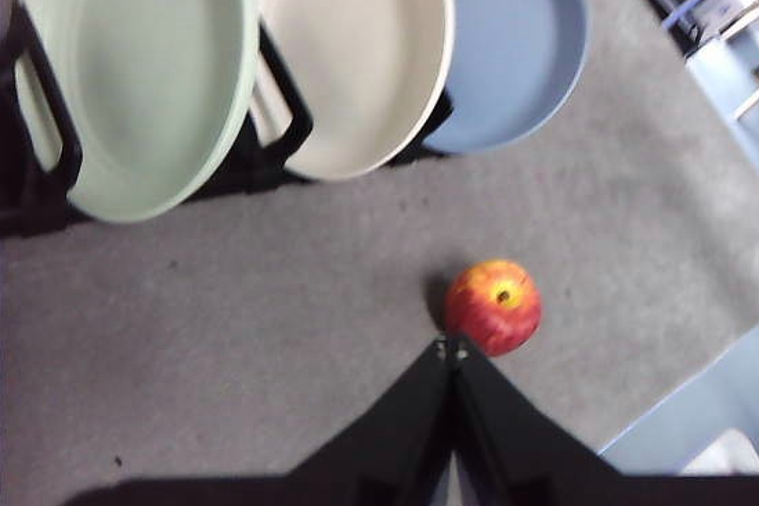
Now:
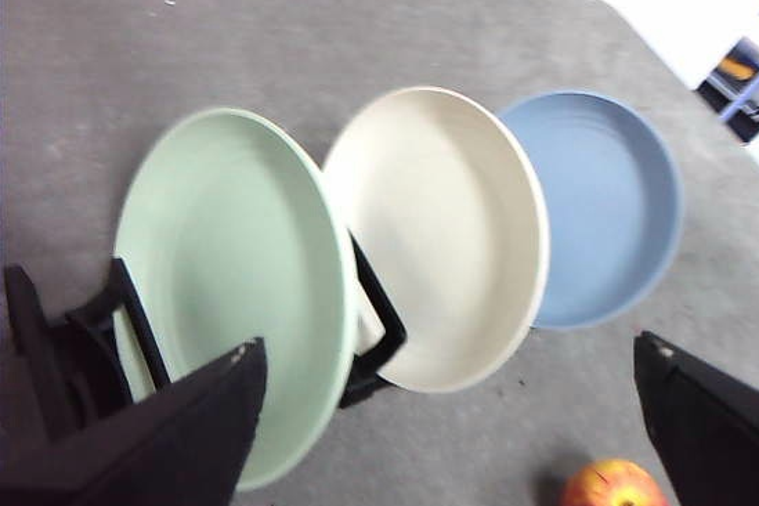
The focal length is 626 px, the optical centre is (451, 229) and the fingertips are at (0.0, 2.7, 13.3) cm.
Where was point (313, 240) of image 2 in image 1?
out of view
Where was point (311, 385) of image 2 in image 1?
[202, 140]
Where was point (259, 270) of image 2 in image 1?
[165, 27]
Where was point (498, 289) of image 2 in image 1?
[403, 92]
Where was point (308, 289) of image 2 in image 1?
[212, 44]
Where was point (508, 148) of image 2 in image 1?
out of view
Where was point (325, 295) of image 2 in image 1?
[224, 52]
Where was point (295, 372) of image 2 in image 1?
[189, 128]
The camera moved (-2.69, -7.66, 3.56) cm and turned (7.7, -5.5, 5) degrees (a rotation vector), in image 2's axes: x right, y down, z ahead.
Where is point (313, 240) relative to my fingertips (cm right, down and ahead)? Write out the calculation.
Same point in image 1: out of view, so can't triangulate
Estimated depth ≈ 32.2 cm
Right of the camera = (x - centre x) × depth / focal length = (313 - 451) × 32.2 / 626 = -7.1 cm
Down from the camera = (y - centre y) × depth / focal length = (240 - 229) × 32.2 / 626 = 0.6 cm
Offset = (right, down, depth) - fingertips = (-7.1, 0.6, 32.2) - (0.0, 2.7, 13.3) = (-7.1, -2.1, 18.9) cm
Would closing now pinch that exact spot? no
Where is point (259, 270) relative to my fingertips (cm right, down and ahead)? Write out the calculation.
Same point in image 1: (165, 27)
Lens distortion: small
Without the rotation = (165, 27) rotated by (-7.7, 5.5, -5) degrees = (230, 143)
Disparity in y = 143 - 270 = -127 px
Pixels from centre = 143 - 229 = -86 px
Depth = (focal length × move down - pixels from centre × move ahead) / disparity = (626 × (-7.66) - (-86) × 3.56) / (-127) = (-4795.16 - (-306.16)) / (-127) = -4489 / (-127) = 35.3 cm
Right of the camera = (x - centre x) × depth / focal length = (259 - 451) × 35.3 / 626 = -10.8 cm
Down from the camera = (y - centre y) × depth / focal length = (270 - 229) × 35.3 / 626 = 2.3 cm
Offset = (right, down, depth) - fingertips = (-10.8, 2.3, 35.3) - (0.0, 2.7, 13.3) = (-10.8, -0.4, 22.0) cm
Would closing now pinch that exact spot? no
